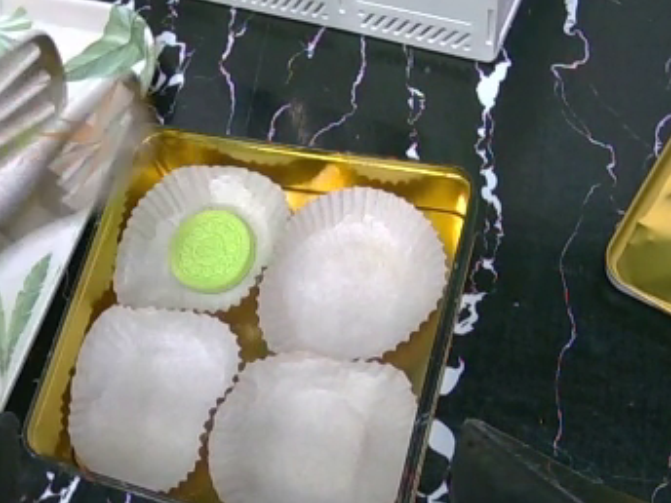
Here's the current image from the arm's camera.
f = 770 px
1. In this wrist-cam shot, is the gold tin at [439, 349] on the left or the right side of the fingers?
The gold tin at [439, 349] is positioned to the gripper's right.
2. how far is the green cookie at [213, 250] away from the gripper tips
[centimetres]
The green cookie at [213, 250] is located 25.0cm from the end effector's fingertips.
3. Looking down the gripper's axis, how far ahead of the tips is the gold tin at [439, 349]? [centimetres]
The axial distance from the jaws to the gold tin at [439, 349] is 11.7cm.
